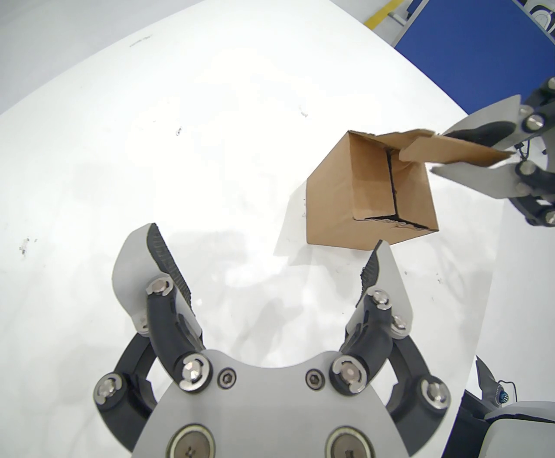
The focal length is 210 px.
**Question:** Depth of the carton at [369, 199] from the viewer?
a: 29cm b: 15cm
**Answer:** b

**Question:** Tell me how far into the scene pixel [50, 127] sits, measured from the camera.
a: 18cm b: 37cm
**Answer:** a

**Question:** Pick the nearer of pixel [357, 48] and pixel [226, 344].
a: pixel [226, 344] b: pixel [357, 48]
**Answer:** a

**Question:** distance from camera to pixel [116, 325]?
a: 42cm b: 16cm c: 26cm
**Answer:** b

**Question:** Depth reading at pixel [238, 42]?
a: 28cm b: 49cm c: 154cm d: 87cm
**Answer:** a

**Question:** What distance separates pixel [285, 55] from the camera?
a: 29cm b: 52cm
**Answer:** a

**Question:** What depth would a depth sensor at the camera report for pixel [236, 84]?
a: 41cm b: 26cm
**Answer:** b

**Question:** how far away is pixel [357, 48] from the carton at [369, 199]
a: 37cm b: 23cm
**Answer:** a

